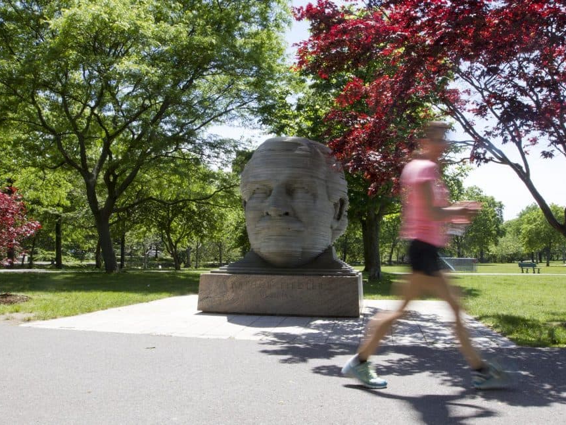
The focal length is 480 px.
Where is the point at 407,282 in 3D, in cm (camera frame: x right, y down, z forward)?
(106, 60, 413)

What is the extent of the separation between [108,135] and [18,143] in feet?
12.7

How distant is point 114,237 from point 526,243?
5765cm

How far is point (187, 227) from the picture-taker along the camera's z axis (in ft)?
108

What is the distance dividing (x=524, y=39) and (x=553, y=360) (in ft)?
14.5

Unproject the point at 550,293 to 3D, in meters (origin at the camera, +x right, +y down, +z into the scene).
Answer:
(8.46, 2.55, 15.41)

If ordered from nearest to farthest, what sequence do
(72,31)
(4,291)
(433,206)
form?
(433,206) → (4,291) → (72,31)

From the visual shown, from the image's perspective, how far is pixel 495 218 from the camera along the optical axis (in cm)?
7153

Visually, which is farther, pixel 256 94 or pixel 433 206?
pixel 256 94

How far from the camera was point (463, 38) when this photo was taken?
682 centimetres

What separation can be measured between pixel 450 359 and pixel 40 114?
1927 cm

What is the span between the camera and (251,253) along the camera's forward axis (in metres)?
9.61

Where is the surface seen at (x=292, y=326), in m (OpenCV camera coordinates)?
(0.14, 1.78, 7.55)

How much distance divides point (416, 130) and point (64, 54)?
14.3 meters

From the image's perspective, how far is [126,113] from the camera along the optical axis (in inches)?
796

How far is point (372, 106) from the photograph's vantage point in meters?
8.37

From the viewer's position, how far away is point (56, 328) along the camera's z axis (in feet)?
22.5

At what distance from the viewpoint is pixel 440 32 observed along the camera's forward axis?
668 centimetres

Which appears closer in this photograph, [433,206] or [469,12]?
[433,206]

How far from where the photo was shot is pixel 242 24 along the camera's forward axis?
21423mm

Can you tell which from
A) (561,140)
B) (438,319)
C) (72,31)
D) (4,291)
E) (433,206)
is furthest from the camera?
(72,31)

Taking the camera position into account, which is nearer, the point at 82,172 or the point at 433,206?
the point at 433,206

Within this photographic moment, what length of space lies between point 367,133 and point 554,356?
423 centimetres
